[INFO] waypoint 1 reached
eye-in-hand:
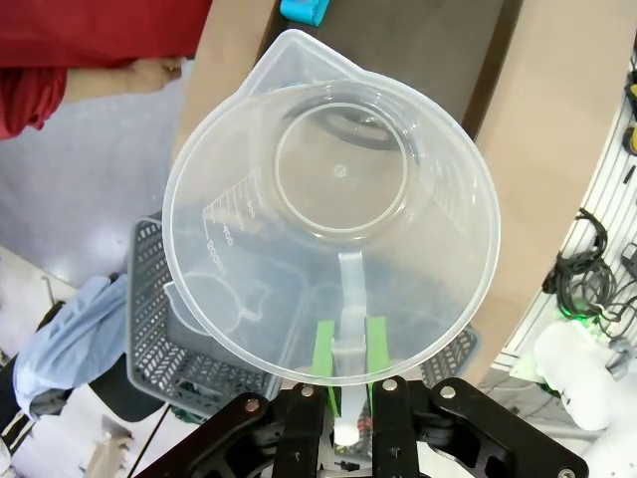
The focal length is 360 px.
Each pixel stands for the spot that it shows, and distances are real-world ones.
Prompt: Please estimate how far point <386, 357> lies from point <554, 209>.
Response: 0.5 m

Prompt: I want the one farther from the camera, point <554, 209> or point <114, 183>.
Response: Point <114, 183>

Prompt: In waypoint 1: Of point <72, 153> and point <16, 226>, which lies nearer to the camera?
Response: Point <72, 153>

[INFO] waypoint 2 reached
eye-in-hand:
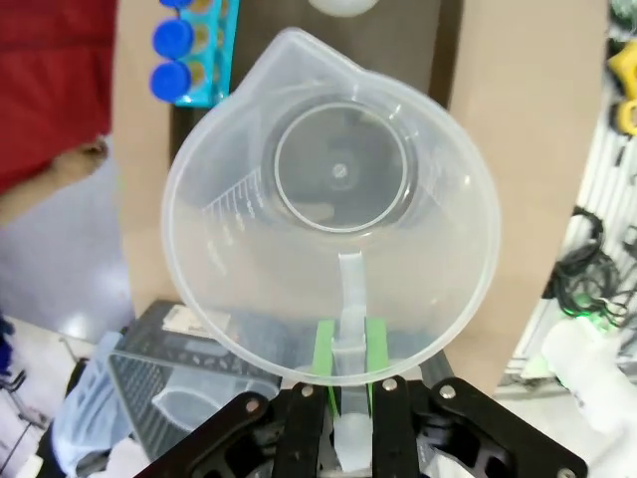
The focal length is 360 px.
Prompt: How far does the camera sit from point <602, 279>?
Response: 0.6 m

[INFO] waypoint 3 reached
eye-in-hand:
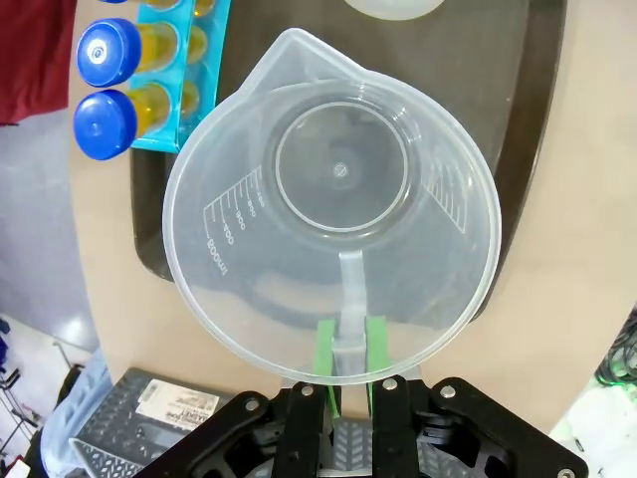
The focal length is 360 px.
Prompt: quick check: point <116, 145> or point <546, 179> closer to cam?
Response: Point <116, 145>

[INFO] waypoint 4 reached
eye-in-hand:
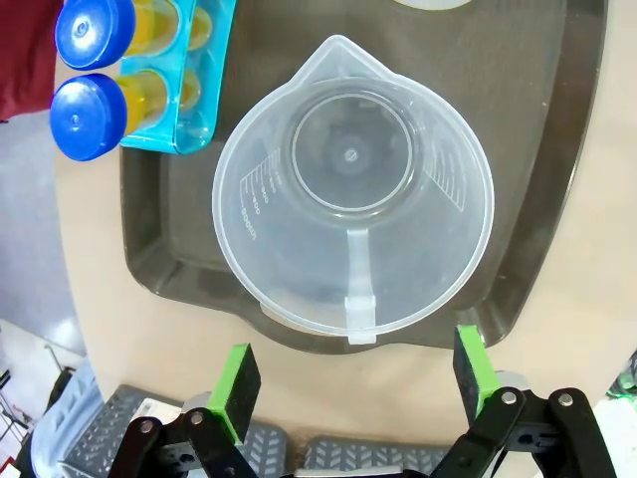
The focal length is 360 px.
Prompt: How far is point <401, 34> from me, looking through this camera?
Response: 0.2 m

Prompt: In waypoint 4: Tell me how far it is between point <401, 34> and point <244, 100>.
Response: 0.1 m

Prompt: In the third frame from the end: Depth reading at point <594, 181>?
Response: 0.5 m

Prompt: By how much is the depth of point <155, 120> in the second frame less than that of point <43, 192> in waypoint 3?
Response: 1.0 m

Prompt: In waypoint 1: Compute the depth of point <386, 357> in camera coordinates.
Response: 0.1 m

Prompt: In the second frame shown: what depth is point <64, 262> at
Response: 1.6 m

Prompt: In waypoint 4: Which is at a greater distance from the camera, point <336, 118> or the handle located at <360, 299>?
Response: Point <336, 118>

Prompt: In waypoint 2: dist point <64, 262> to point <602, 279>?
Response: 2.2 m

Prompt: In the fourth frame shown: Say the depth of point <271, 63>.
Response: 0.2 m

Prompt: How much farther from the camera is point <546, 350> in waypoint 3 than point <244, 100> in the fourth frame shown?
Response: 0.1 m

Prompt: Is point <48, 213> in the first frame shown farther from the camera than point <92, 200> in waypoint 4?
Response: Yes

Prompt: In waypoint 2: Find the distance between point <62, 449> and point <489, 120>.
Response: 1.8 m

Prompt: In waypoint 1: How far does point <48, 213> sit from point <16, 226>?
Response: 0.4 m

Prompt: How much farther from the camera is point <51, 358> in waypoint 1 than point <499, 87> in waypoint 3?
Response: 0.8 m

